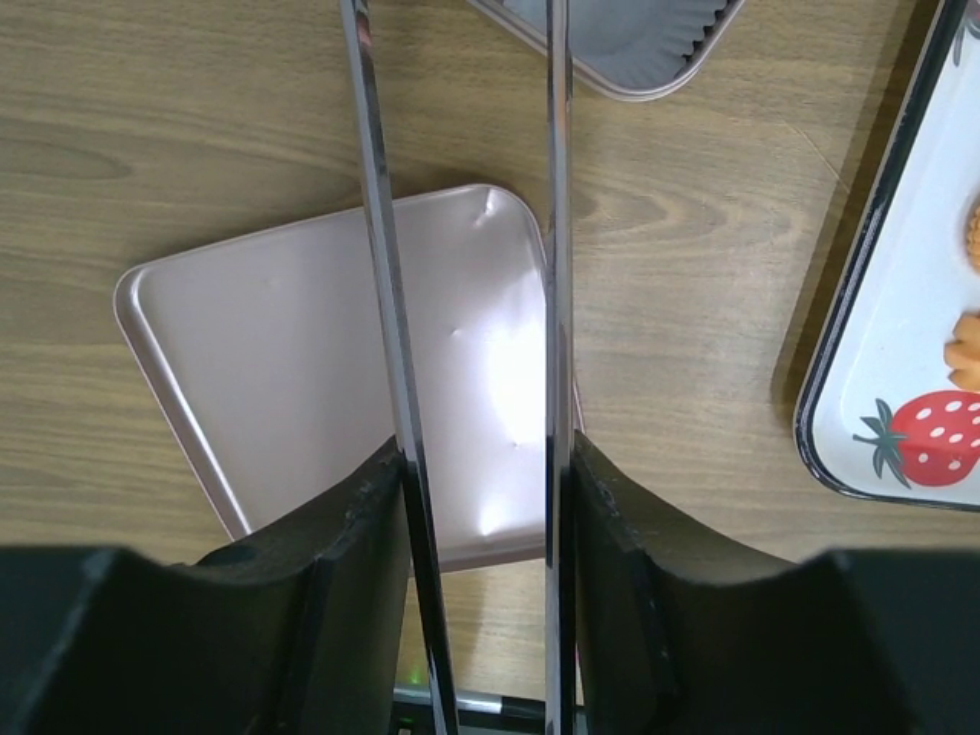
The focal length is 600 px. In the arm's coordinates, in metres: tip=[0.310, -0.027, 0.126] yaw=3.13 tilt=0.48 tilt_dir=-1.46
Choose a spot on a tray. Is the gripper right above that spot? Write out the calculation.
Tray: at (885, 427)
Where the gripper would land: (507, 309)
Offset right in the picture ≈ 0.172 m
Offset up in the picture ≈ -0.055 m
Picture right, in the arm's axes = (cos(yaw), sin(yaw)) = (cos(3.13), sin(3.13)) = (-1.000, 0.012)
Picture up, in the arm's axes = (-sin(yaw), cos(yaw)) = (-0.012, -1.000)
Move = offset right × picture right + offset up × picture up = 0.172 × (-1.000, 0.012) + (-0.055) × (-0.012, -1.000) = (-0.171, 0.057) m
New position = tip + move = (0.310, -0.027) + (-0.171, 0.057) = (0.139, 0.030) m
Distance to move = √((-0.171)² + 0.057²) = 0.180 m
Lined up (within 0.02 m)? 0.180 ≥ 0.02, so no
